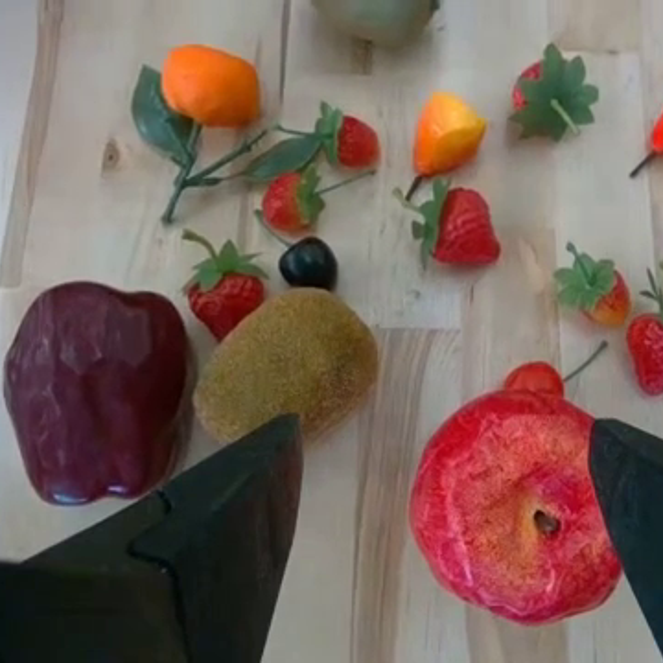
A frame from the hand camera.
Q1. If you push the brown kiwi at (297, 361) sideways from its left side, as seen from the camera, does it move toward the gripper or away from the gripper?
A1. Toward the gripper

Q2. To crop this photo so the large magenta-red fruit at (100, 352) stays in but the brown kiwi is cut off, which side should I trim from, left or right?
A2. Right

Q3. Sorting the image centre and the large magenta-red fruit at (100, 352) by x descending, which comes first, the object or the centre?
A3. The centre

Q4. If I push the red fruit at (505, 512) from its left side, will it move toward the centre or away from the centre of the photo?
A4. Away from the centre

